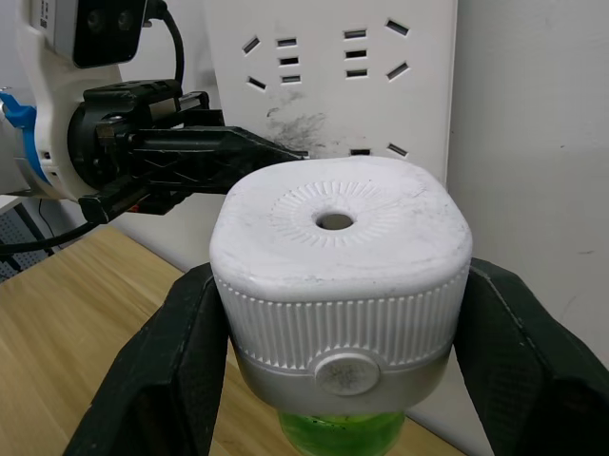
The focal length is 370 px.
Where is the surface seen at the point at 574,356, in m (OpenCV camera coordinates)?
(0.044, 0.021, 0.060)

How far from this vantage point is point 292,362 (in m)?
0.075

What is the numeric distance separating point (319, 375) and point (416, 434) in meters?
0.265

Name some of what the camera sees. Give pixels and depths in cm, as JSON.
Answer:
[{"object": "green liquid bottle", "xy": [343, 438], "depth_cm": 9.2}]

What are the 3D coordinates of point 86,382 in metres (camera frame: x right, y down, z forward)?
(-0.220, 0.154, 0.364)

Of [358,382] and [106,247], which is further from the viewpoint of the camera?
[106,247]

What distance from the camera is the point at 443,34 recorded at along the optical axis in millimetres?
122

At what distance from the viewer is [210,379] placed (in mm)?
76

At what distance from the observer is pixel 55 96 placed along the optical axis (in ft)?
0.541

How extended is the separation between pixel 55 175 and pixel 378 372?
0.582 feet

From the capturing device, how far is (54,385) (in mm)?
366

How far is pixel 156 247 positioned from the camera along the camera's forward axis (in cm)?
52.7

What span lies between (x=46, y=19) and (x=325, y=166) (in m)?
0.132

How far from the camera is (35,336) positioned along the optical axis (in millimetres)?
425

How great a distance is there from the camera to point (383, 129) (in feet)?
0.468

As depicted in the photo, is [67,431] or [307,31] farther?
[67,431]

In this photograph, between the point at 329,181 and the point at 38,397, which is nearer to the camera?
the point at 329,181
